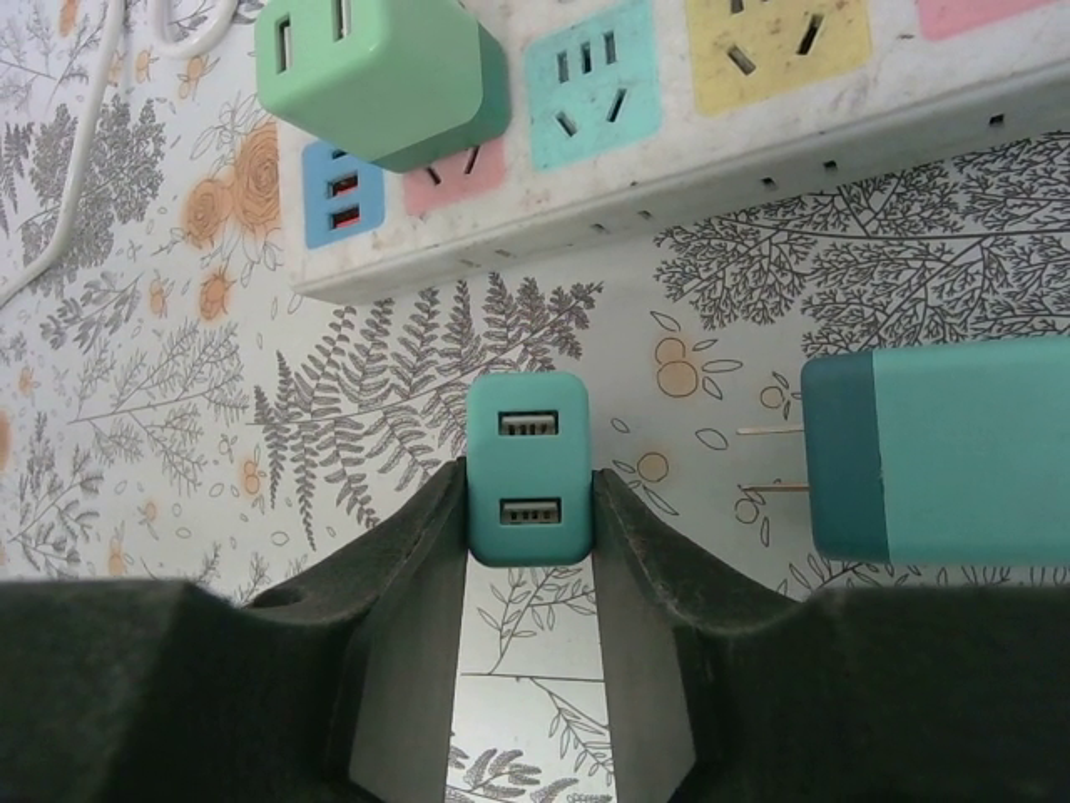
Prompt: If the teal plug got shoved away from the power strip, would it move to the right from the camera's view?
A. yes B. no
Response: B

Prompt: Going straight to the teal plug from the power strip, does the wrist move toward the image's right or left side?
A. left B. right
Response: A

